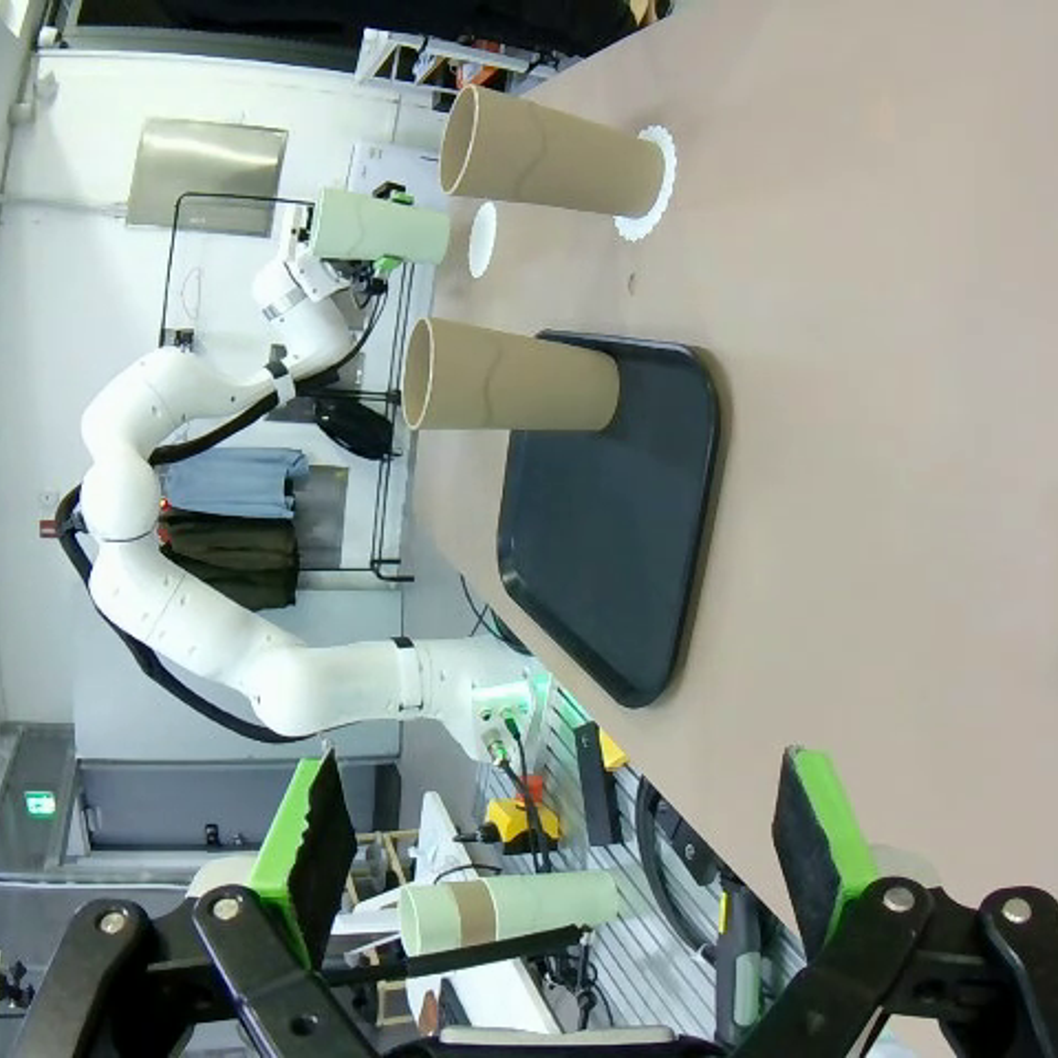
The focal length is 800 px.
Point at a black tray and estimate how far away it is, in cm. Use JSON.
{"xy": [602, 516], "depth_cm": 64.5}
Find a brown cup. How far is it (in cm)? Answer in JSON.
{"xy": [514, 148], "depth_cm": 50.8}
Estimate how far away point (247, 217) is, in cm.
376.2
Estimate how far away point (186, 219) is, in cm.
364.4
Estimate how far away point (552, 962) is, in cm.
97.8
